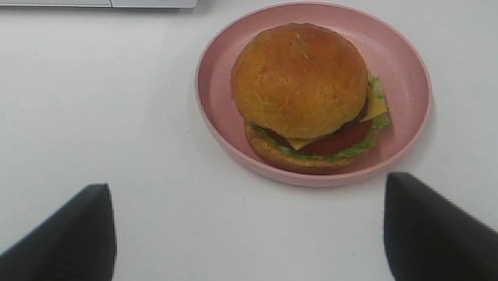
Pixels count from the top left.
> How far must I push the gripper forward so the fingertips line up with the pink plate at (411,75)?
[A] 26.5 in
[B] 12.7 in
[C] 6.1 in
B
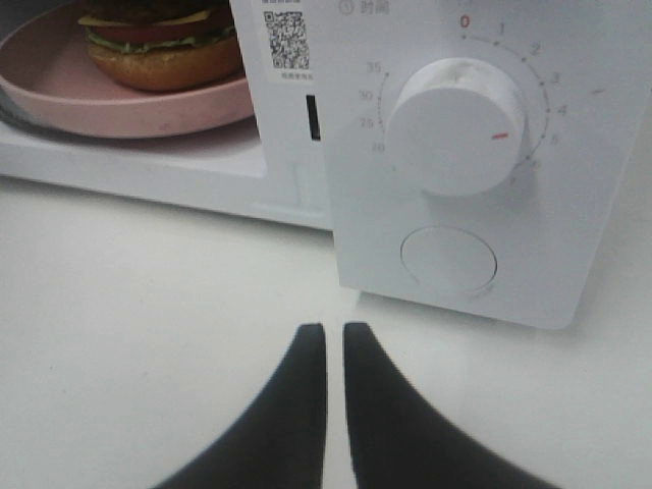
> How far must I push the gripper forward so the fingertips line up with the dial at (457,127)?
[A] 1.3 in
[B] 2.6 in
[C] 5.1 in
A
